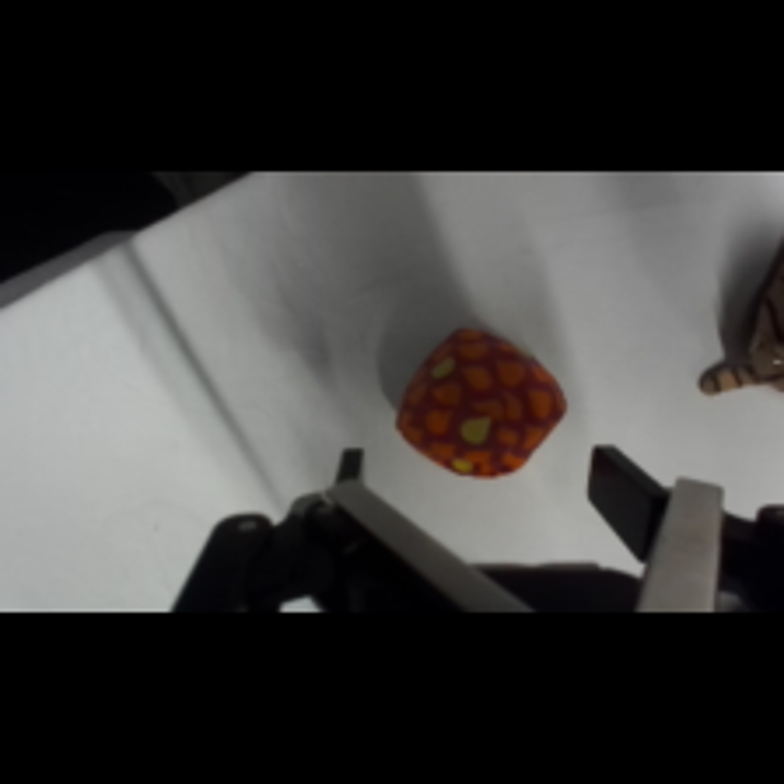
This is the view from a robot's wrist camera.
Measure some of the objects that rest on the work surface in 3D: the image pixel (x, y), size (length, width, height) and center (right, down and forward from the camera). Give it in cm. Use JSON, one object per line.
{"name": "orange patterned bean bag", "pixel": [481, 404], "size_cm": [5.6, 5.2, 5.8], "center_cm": [3.4, 0.2, 18.5]}

